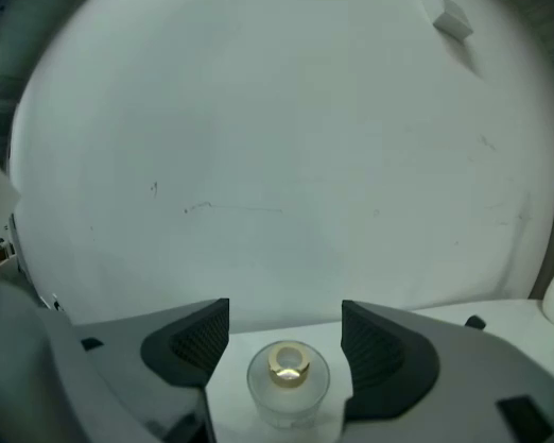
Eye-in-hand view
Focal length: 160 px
[request] I want to know how far pixel (384, 128) is from pixel (184, 149).
(a) 25.3 cm
(b) 42.6 cm
[reply] a
[request] I want to know how far pixel (328, 85) is from pixel (133, 238).
(a) 73.3 cm
(b) 36.9 cm
[reply] b
[request] I want to know how far pixel (347, 89) is from pixel (291, 219).
(a) 33.5 cm
(b) 17.3 cm
(c) 64.9 cm
(d) 125.7 cm
[reply] b
[request] Which is closer: pixel (347, 89), pixel (133, 238)?
(a) pixel (133, 238)
(b) pixel (347, 89)
[reply] b
[request] Pixel (184, 149) or pixel (328, 85), farther from camera?
(a) pixel (184, 149)
(b) pixel (328, 85)
[reply] a
